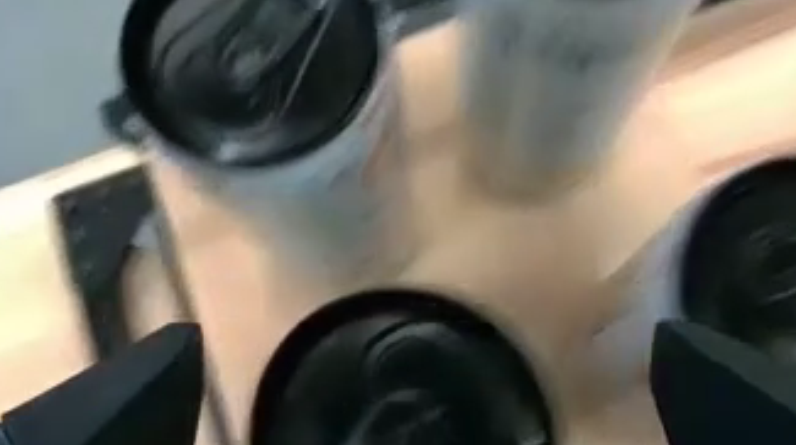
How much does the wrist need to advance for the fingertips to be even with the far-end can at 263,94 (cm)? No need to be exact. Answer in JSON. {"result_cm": 6}
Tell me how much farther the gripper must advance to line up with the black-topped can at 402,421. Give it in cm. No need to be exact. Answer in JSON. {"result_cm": 2}
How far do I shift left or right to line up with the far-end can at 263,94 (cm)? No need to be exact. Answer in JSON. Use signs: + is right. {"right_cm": -3}
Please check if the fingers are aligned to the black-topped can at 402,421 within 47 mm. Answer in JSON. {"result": true}
